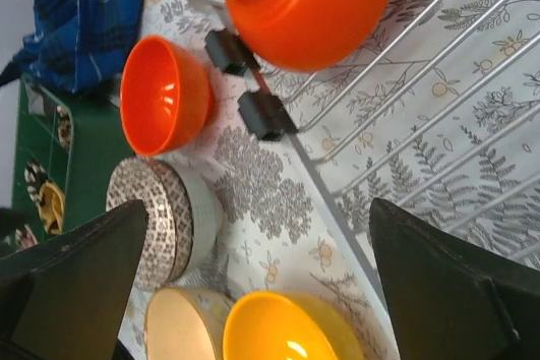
Operator: whats the distance gripper tips -> the beige bowl located at (184, 318)
Give it in cm. Format: JSON
Robot: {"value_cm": 24.6}
Operator: Sideways adjustment for the green compartment tray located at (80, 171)? Give it in cm. Format: JSON Positive means right.
Robot: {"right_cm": -20.5}
Operator: How far must the fingertips go to be at the yellow-orange bowl located at (291, 346)? Give it in cm. Format: JSON
Robot: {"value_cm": 18.7}
Operator: How far should the end effector advance along its axis to be level with the green compartment tray? Give it in cm. Format: JSON
Robot: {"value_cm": 19.9}
